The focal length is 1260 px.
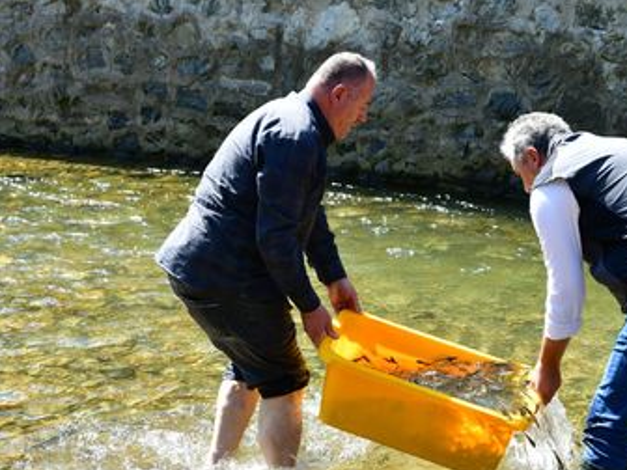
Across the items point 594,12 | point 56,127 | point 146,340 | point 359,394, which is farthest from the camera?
point 56,127

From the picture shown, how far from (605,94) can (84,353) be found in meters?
5.13

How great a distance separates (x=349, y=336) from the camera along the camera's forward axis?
175 inches

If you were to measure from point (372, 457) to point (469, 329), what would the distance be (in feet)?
5.74

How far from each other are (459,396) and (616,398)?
0.71m

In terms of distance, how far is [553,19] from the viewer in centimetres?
944

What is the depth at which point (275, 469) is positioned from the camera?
431 cm

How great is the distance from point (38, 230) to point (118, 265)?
113 centimetres

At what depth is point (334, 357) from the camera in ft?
12.7

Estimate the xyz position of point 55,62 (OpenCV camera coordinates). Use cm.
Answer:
(-233, -156, 1148)

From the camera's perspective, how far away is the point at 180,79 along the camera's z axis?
11.0 meters

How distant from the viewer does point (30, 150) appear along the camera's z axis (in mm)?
11627

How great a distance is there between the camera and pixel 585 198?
144 inches

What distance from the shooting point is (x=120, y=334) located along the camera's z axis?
5.90m

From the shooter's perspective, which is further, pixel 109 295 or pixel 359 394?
pixel 109 295

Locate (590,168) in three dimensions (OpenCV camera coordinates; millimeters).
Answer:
(809, -194, 3653)

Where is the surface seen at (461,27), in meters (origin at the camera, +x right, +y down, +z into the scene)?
(1.15, -1.61, 9.75)

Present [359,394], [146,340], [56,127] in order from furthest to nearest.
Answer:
[56,127] → [146,340] → [359,394]

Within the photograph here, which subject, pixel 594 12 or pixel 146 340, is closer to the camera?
pixel 146 340

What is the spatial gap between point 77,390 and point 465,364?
1.66 meters

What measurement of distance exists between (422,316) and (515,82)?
365cm

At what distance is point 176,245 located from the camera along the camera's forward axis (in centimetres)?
407

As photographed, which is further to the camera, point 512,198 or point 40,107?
point 40,107
